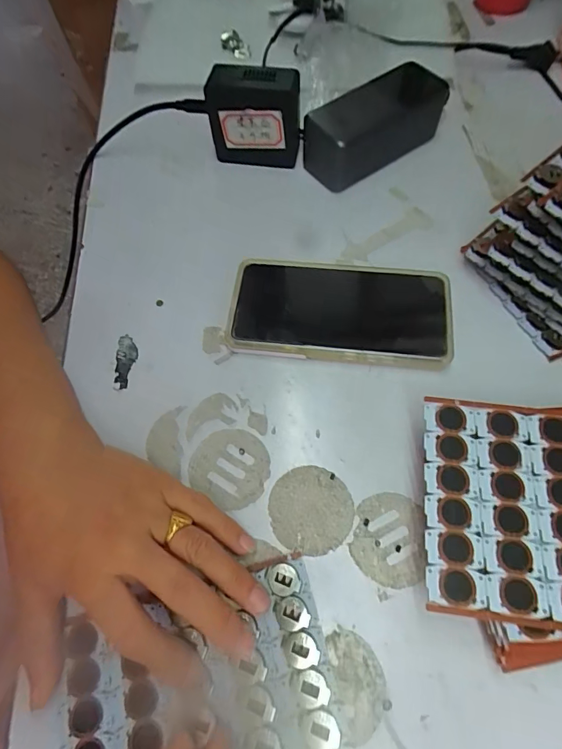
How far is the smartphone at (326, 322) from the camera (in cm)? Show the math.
Edge pixels: (229, 309), (453, 326)
True span parallel to the image plane ~ 17.3 cm
Span in the image = sqrt((453 - 229)**2 + (326 - 309)**2) = 225 px
Focal length ~ 420 px
Distance from the camera = focal length * true span / span in the image = 420 * 17.3 / 225 = 32.3 cm
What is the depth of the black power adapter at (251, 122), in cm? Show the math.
Edge pixels: (251, 66), (251, 165)
True span parallel to the image plane ~ 9.0 cm
Span in the image = 165 - 66 = 99 px
Distance from the camera = focal length * true span / span in the image = 420 * 9.0 / 99 = 38.2 cm
